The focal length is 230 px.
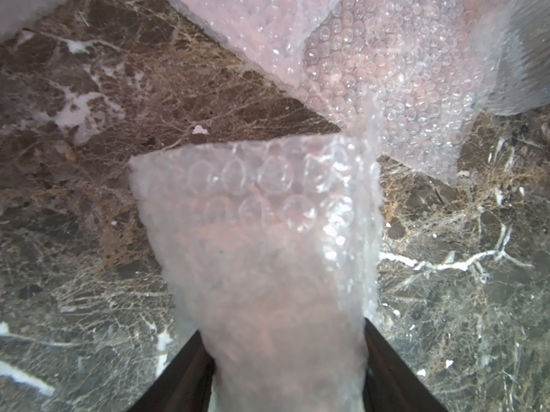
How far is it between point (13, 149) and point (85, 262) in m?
0.065

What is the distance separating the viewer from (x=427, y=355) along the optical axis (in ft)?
0.611

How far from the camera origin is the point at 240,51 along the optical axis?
0.478ft

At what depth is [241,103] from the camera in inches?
5.84

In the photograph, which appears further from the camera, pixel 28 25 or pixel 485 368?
pixel 485 368

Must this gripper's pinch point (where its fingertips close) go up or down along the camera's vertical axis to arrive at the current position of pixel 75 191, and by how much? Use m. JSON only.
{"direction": "up", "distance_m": 0.056}

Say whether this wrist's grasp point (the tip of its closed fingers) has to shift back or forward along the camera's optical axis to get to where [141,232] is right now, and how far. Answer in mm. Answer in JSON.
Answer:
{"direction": "forward", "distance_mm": 42}

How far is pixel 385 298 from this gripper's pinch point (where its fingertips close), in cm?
11.5

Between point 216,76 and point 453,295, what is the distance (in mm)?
243

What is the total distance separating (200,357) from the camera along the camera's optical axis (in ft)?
0.259

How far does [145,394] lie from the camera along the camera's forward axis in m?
0.063

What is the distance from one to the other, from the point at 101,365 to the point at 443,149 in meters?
0.273

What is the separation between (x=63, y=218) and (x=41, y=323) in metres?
0.054

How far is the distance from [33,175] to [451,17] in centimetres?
30.6

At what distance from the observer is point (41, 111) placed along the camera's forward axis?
0.127 m

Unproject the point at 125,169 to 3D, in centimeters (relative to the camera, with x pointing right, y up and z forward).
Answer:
(-8.6, 2.0, 13.6)

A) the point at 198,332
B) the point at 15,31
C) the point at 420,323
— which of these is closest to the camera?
the point at 198,332

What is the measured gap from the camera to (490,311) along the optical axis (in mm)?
200

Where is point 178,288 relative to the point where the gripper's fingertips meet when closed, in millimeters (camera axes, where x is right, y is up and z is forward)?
(-62, 1, 47)

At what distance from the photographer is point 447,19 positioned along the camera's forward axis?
178mm

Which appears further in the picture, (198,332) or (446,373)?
(446,373)

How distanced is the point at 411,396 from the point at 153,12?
0.201 m

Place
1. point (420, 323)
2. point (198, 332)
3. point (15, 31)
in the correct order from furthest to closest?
point (420, 323) → point (15, 31) → point (198, 332)

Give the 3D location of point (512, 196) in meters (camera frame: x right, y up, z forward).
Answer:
(0.219, 0.008, 0.203)

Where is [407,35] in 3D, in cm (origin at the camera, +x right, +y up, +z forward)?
(10.1, 12.3, 16.9)

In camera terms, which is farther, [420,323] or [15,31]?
[420,323]

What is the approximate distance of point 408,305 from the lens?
181mm
